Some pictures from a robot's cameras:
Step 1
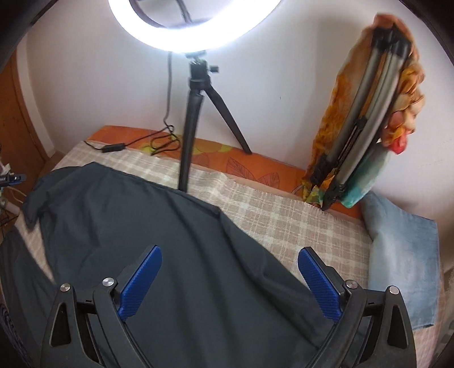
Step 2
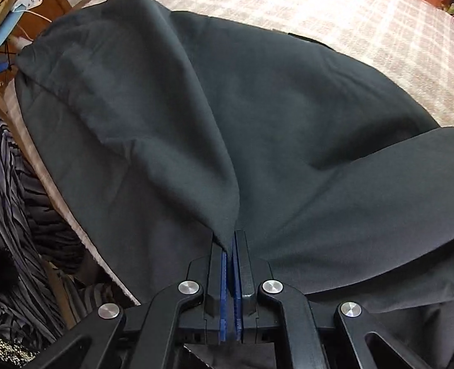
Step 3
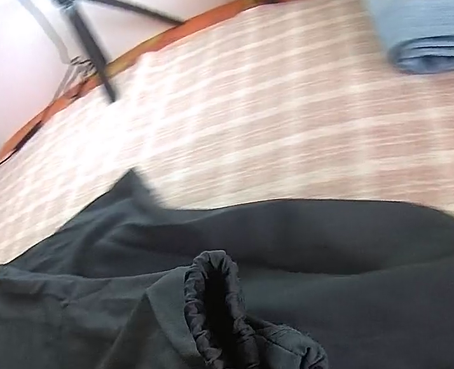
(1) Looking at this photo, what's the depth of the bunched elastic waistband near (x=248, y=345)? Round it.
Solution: 9 centimeters
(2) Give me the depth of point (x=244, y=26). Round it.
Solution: 42 centimeters
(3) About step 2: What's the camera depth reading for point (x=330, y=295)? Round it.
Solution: 14 centimeters
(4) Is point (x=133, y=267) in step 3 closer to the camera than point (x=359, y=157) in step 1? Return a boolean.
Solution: false
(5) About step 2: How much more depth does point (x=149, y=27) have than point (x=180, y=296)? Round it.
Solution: 13 centimeters
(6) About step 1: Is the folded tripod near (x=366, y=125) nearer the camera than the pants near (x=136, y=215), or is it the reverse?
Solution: the folded tripod
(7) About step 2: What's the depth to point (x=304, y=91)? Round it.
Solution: 19 centimeters
